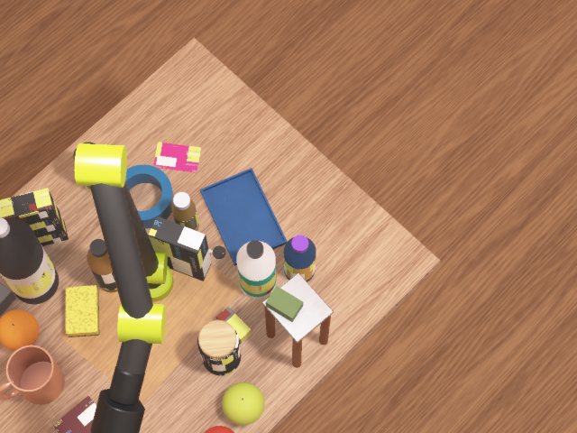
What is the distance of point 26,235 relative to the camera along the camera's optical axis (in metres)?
2.07

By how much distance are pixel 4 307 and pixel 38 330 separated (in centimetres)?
8.9

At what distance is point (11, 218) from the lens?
2087mm

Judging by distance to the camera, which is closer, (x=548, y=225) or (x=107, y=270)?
(x=107, y=270)

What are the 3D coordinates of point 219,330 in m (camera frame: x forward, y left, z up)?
(2.125, 0.120, -0.198)

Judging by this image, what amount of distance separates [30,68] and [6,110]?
0.467ft

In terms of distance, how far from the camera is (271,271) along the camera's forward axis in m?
2.18

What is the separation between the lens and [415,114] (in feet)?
11.10

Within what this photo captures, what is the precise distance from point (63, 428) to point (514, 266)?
1.47 meters

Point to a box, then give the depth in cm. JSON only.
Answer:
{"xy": [37, 215], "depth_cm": 218.2}

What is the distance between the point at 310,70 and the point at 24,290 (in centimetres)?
144.7

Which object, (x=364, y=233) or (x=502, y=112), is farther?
(x=502, y=112)

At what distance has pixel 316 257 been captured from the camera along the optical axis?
2.32 metres

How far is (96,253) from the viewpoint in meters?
2.13

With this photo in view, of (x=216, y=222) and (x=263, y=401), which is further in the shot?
(x=216, y=222)

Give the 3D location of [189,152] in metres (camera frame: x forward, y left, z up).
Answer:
(2.394, 0.193, 0.125)

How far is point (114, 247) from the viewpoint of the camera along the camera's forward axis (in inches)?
66.71

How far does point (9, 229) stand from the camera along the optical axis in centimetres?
202.4

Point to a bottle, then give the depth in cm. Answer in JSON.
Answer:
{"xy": [185, 211], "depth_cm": 222.9}
